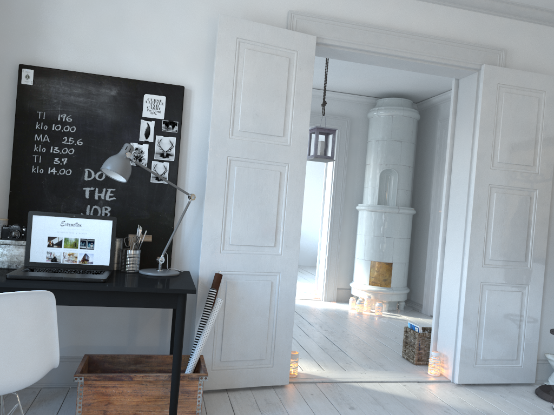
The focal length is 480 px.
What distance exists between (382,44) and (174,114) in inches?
59.8

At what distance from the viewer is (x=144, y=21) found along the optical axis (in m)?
2.99

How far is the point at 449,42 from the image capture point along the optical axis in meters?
3.44

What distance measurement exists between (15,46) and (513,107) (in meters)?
3.36

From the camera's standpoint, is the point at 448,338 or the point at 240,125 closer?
the point at 240,125

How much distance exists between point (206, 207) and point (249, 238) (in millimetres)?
338

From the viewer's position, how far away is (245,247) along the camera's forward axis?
10.0 feet

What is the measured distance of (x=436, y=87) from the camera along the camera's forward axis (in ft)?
19.1

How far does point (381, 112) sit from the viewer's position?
6127 millimetres

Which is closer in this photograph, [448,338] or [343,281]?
[448,338]

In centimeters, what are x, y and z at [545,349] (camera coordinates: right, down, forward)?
(210, 104, 375)

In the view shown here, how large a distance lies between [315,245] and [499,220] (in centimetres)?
720

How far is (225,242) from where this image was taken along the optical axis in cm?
301

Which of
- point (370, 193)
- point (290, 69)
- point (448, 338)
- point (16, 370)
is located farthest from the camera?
point (370, 193)

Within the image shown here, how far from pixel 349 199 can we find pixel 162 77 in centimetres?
399

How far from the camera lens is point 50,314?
182 centimetres

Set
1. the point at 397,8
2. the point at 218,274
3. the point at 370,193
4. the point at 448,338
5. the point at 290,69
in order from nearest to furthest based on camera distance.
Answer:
1. the point at 218,274
2. the point at 290,69
3. the point at 397,8
4. the point at 448,338
5. the point at 370,193

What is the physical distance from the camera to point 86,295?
89.8 inches

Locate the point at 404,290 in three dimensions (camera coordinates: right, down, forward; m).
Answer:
(1.63, 0.95, 6.13)

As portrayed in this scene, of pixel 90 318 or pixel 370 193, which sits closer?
pixel 90 318

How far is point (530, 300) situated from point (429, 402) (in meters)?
1.18

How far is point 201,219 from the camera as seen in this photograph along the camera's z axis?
123 inches

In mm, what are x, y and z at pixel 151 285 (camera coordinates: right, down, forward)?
(-621, 341, 2377)
